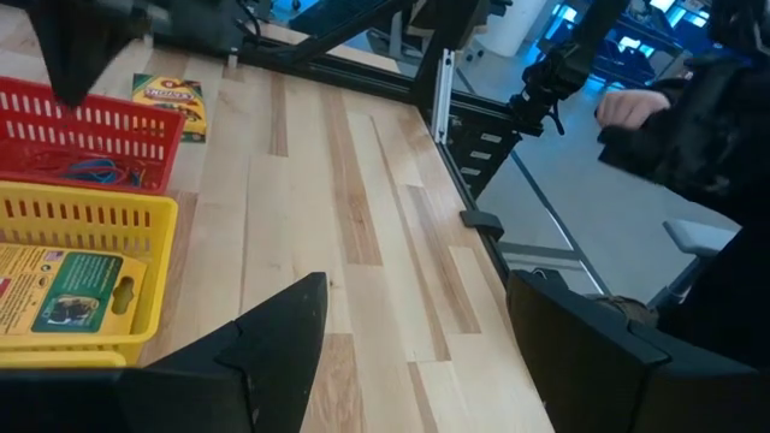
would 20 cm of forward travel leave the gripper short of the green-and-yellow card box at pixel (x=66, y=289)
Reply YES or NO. NO
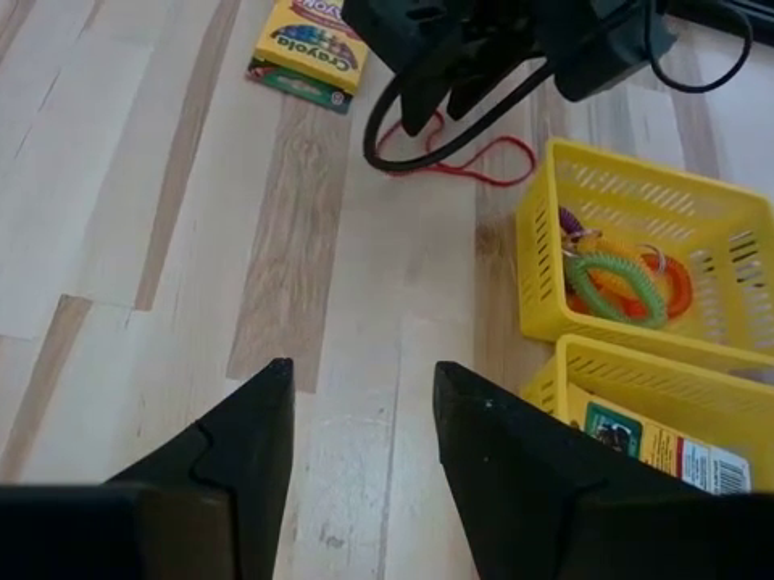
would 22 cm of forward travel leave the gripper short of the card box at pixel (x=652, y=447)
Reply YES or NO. NO
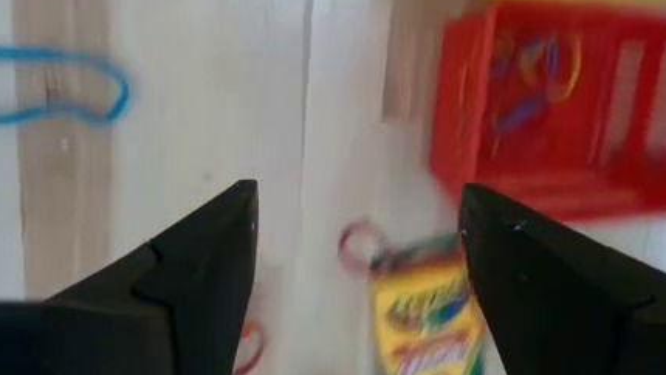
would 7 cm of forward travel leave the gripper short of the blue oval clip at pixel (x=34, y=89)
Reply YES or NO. YES
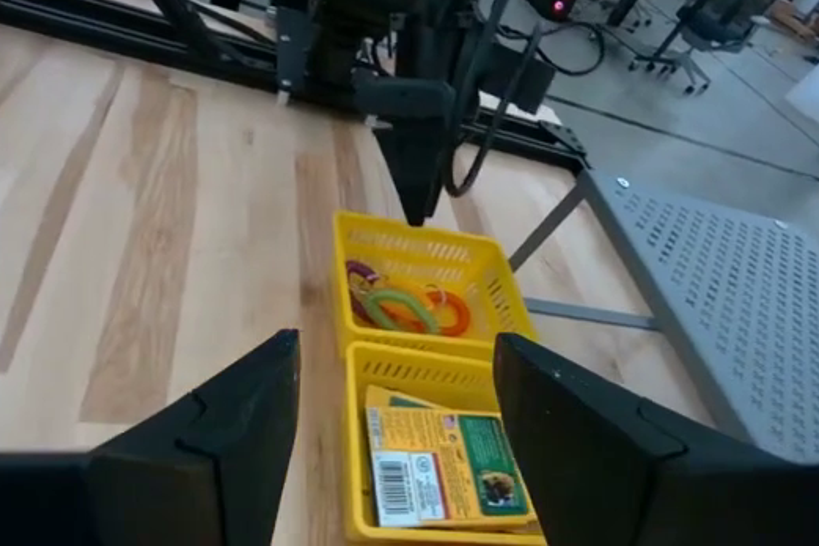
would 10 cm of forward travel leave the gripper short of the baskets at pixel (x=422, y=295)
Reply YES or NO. YES
